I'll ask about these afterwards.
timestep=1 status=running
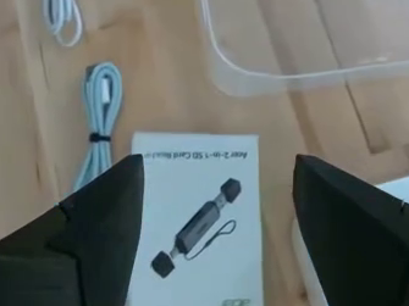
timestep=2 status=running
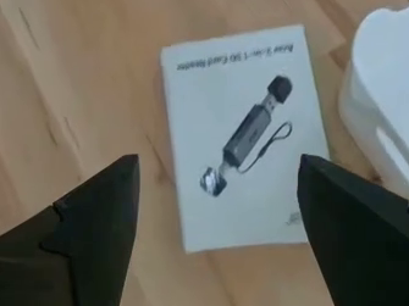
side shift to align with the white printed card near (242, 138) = right: 19 mm
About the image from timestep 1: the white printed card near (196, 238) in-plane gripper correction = left: 5 mm, down: 109 mm
